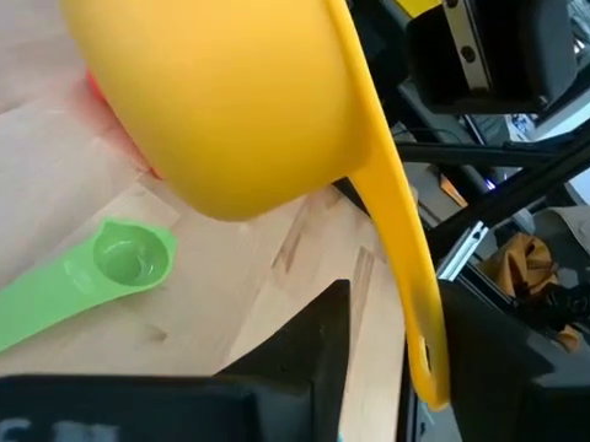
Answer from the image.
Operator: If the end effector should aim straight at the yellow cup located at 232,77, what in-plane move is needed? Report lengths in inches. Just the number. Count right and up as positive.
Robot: [-1.3, +2.2]
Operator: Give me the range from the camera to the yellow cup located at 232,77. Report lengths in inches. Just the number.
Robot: 2.9
